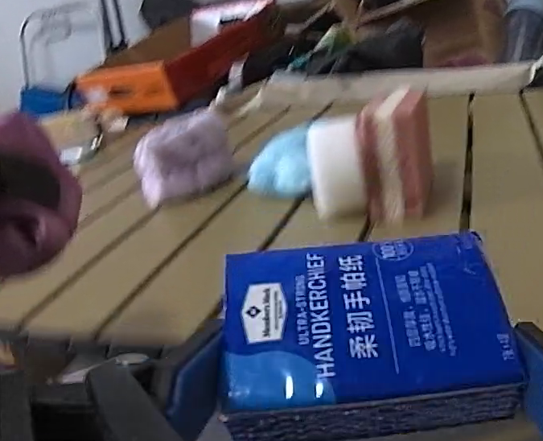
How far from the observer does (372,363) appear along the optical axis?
0.118 metres

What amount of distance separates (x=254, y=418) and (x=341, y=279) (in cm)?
3.8

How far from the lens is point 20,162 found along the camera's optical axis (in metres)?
0.207

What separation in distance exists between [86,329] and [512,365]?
0.246 m

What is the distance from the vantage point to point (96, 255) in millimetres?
408

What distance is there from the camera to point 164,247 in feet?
1.306

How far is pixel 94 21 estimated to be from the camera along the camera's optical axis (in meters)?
1.462

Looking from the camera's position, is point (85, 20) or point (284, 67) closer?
point (284, 67)

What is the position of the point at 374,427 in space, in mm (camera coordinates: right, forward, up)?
(20, 119, -44)

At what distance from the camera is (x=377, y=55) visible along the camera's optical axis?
77.9 centimetres

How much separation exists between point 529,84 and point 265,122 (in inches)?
13.52

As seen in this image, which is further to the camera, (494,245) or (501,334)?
(494,245)

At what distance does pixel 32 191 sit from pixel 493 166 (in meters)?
0.342

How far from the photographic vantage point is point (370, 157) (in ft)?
1.184

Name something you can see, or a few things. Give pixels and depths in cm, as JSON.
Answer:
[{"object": "blue handkerchief tissue pack", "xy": [367, 326], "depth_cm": 12.5}]

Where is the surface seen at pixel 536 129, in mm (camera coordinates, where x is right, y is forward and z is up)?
(241, 505, 83)

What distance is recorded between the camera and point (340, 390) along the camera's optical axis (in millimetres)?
115

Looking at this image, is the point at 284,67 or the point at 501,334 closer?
the point at 501,334
